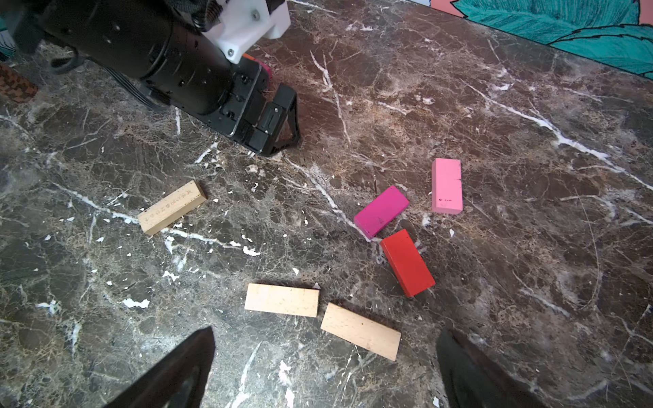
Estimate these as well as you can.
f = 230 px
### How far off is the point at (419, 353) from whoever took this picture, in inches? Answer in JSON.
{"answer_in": 9.0}

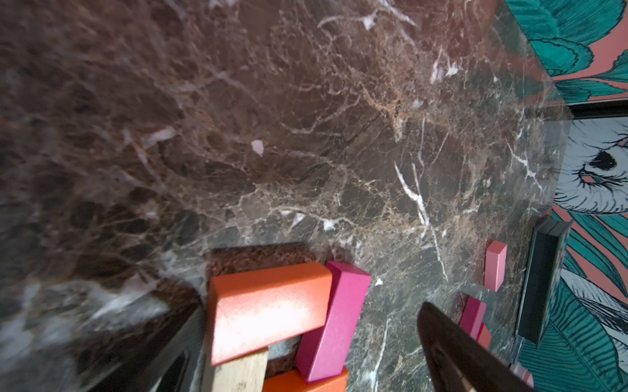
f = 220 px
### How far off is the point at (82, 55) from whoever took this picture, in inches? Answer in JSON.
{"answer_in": 2.6}

